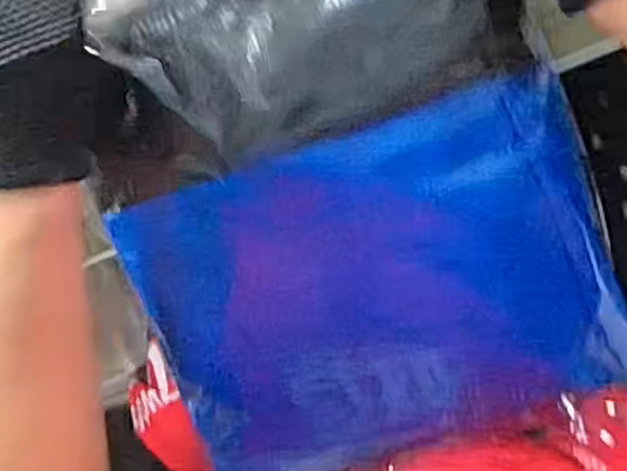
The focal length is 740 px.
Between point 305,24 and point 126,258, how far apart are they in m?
0.147

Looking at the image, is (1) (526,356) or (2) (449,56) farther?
(1) (526,356)

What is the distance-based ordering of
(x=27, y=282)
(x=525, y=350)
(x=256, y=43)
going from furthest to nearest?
(x=525, y=350)
(x=256, y=43)
(x=27, y=282)

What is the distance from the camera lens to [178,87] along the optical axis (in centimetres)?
33.5

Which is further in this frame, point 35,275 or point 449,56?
point 449,56

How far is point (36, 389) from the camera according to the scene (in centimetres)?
30.2

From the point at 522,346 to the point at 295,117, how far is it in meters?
0.190

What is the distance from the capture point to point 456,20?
34.4 centimetres

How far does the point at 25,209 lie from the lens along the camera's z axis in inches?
11.37

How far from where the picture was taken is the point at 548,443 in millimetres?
444

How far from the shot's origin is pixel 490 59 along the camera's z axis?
1.146 feet

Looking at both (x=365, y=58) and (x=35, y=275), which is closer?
(x=35, y=275)

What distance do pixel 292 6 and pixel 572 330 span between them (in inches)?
9.17

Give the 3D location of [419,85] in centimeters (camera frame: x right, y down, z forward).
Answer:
(4.8, -7.0, 34.8)

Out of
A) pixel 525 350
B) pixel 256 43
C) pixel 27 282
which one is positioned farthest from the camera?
pixel 525 350

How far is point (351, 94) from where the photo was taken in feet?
1.141

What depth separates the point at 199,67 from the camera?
1.107 ft

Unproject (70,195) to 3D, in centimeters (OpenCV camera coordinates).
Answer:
(-10.4, -1.7, 30.6)

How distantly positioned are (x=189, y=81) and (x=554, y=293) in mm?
228

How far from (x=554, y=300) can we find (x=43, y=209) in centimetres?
27.6

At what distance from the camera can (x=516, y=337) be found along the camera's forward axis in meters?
0.430

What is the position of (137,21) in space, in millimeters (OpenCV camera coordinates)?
(-85, -103, 346)

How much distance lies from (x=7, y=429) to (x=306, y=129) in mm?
189
